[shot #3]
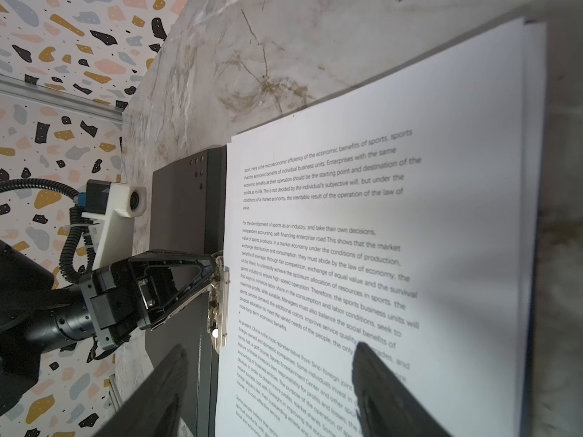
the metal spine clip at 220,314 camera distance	24.1 cm
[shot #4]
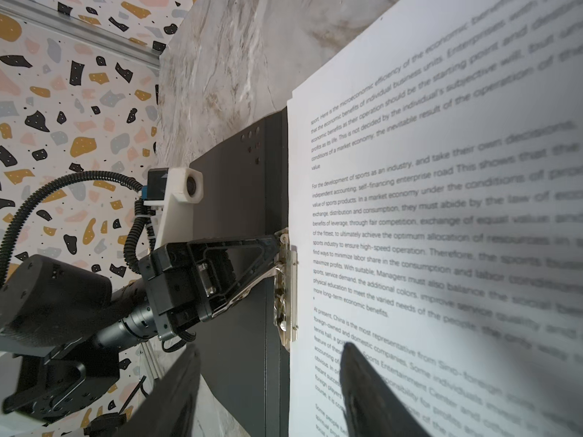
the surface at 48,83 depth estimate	51.7 cm
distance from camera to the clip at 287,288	20.9 cm
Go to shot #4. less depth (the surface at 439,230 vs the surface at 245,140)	the surface at 439,230
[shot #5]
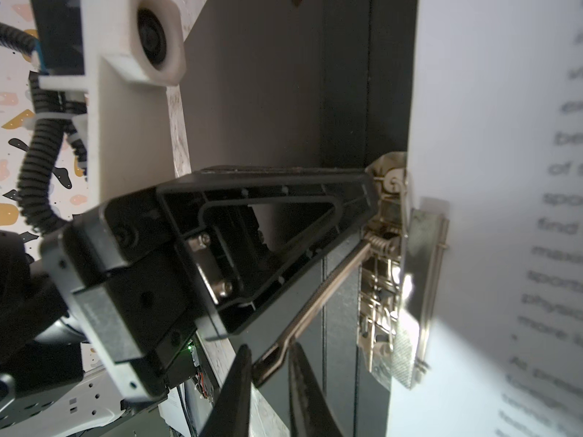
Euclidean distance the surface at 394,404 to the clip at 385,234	7.6 cm
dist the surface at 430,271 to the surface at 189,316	9.4 cm
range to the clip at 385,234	10.1 cm
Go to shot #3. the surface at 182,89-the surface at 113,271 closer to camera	the surface at 113,271
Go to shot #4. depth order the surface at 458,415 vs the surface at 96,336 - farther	the surface at 96,336
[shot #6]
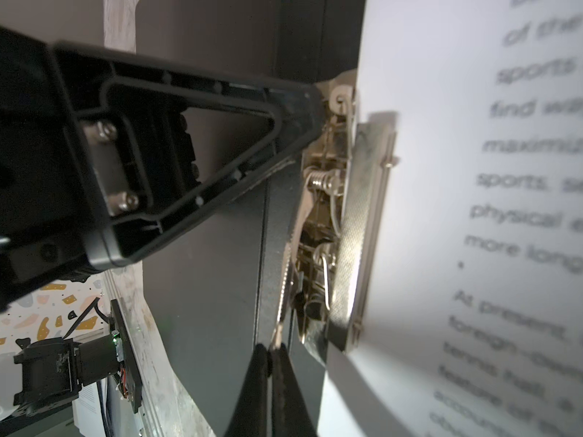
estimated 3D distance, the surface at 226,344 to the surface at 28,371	39.4 cm
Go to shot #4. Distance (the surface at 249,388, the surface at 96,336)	16.1 cm
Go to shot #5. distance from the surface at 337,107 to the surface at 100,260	10.5 cm
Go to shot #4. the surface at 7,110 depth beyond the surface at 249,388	22.4 cm
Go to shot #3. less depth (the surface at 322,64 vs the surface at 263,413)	the surface at 322,64
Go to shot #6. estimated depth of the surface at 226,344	14.7 cm
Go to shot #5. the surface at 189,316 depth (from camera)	10.0 cm
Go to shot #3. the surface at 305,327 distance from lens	16.9 cm
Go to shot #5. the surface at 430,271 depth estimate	9.0 cm
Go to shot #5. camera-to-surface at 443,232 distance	8.6 cm
